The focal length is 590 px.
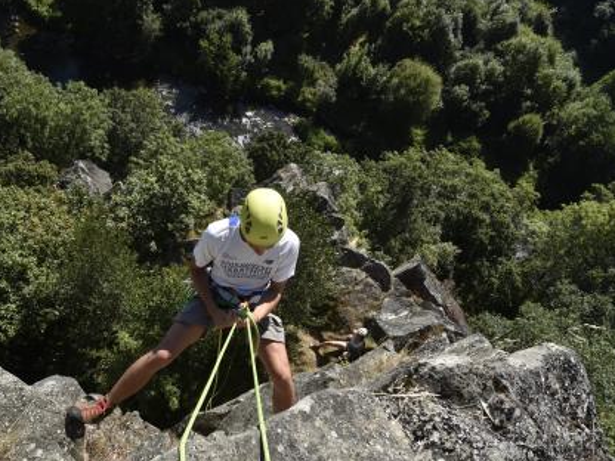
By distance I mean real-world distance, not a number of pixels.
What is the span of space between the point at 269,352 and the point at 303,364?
907 centimetres

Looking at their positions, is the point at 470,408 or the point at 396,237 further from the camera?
the point at 396,237

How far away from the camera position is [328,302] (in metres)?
20.5

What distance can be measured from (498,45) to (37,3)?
2085 inches

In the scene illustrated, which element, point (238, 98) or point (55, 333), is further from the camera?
point (238, 98)

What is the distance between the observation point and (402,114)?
207 feet

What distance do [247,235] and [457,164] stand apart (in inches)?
1775

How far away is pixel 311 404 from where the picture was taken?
6895 mm

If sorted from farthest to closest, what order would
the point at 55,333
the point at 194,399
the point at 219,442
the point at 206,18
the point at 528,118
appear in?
1. the point at 528,118
2. the point at 206,18
3. the point at 55,333
4. the point at 194,399
5. the point at 219,442

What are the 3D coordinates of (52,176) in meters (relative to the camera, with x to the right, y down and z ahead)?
(-13.58, -2.88, 30.44)

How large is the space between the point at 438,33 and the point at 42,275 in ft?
196

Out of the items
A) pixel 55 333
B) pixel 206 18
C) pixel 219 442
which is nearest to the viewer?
pixel 219 442

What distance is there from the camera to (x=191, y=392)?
46.9 ft

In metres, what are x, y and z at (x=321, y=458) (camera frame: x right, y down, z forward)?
(0.15, 2.48, 6.45)

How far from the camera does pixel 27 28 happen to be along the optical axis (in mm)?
55324

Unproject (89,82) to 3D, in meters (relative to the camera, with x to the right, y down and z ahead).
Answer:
(-20.58, -14.04, 54.23)

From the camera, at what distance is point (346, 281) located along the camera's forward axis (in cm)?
2216

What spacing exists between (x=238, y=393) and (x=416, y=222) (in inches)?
1074

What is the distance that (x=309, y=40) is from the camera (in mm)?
66479

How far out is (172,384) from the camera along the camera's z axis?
13858 mm

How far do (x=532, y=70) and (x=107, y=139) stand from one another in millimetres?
52860

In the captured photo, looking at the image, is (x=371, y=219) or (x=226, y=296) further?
(x=371, y=219)

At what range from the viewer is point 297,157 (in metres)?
45.1
